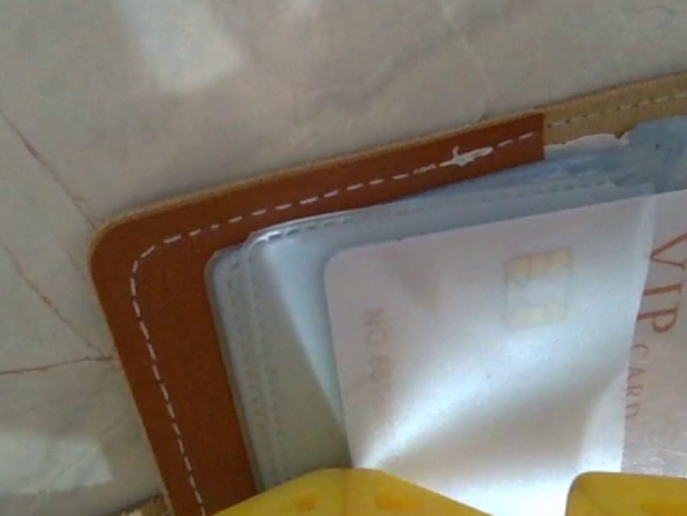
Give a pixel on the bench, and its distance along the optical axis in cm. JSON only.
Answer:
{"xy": [155, 34], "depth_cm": 6.3}

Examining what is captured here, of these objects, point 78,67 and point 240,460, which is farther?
point 240,460

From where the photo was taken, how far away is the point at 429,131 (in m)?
0.08

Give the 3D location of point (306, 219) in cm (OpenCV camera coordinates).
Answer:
(-0.4, -0.4, 7.3)

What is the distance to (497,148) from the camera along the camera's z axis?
0.08m

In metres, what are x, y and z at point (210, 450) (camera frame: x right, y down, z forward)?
(-0.017, 0.025, 0.080)

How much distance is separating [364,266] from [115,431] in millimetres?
38

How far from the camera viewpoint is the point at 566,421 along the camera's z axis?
0.09 metres

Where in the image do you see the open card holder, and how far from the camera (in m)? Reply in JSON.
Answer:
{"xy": [164, 325], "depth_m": 0.072}

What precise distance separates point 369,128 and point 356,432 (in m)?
0.04

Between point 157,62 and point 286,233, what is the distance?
0.02m

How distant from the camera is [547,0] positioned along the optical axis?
0.08 meters

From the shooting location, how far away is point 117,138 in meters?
0.07

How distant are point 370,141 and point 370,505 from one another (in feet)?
0.14

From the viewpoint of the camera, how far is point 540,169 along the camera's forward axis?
0.08m

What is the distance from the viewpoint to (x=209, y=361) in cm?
7.6

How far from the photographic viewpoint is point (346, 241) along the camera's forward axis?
0.242 feet
